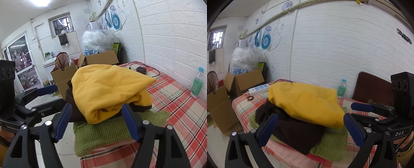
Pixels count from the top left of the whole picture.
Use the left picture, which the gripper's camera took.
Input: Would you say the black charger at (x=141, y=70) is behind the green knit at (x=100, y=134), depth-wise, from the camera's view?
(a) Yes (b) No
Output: (a) Yes
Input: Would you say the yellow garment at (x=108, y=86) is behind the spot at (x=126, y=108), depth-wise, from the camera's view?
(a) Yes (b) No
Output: (a) Yes
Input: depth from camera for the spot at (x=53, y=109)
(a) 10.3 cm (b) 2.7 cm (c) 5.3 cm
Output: (a) 10.3 cm
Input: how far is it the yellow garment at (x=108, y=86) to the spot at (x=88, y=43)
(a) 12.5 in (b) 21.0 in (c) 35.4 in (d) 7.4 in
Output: (c) 35.4 in
